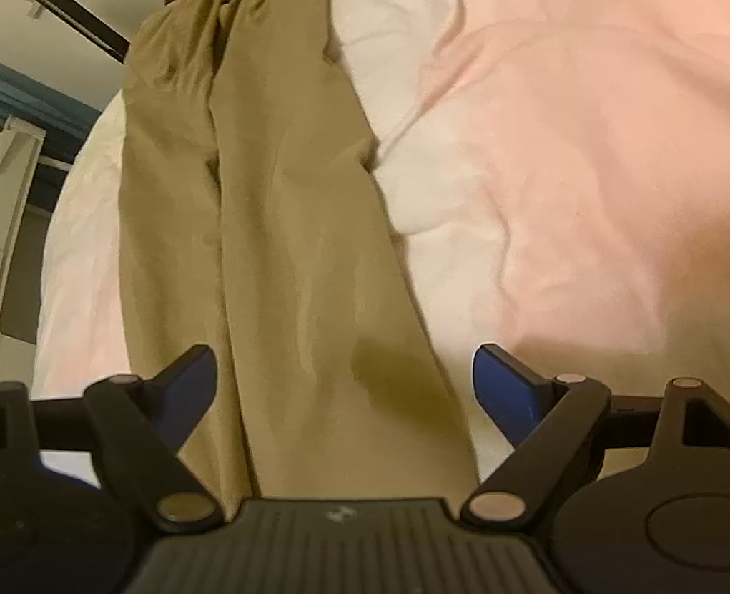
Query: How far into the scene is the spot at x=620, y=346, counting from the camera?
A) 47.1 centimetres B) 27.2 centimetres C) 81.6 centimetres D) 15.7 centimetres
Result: D
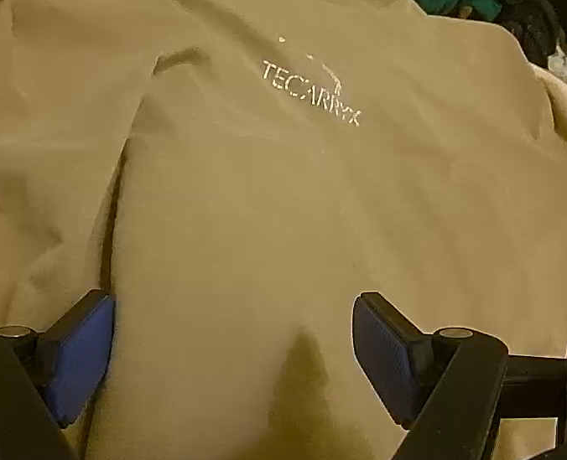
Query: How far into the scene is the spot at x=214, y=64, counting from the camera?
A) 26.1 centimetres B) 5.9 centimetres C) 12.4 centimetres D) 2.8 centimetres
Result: A
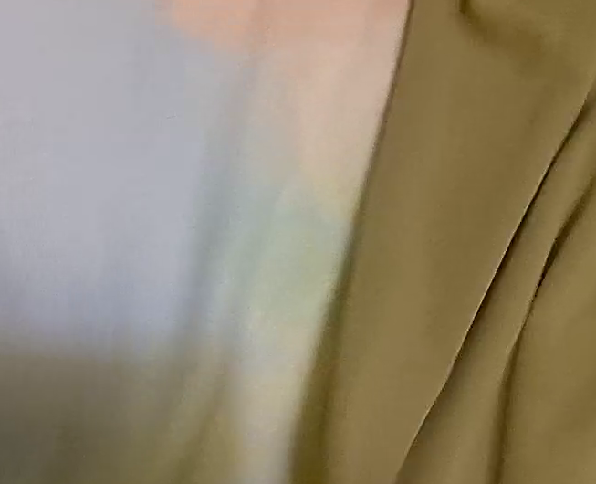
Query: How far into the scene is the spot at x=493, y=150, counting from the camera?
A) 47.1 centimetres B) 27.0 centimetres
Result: B
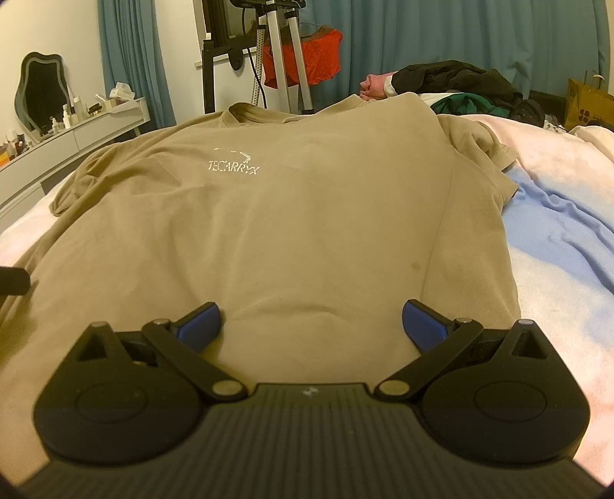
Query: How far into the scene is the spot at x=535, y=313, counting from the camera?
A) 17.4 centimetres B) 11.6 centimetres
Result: B
